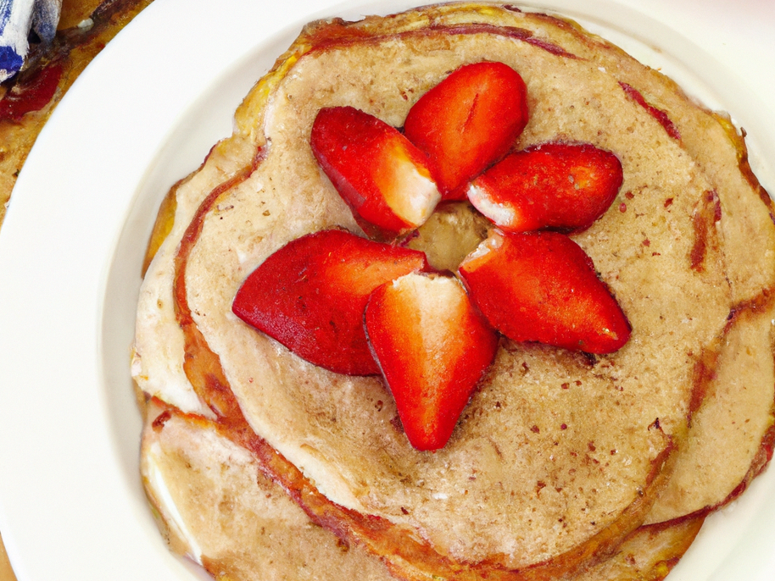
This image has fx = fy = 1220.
[INFO] breadth of the top pancake at pixel (525,384): 121 mm
[INFO] breadth of the sliced strawberry at pixel (322,296): 31 mm
[INFO] camera-to-top pancake at pixel (525,384) distance: 261 mm
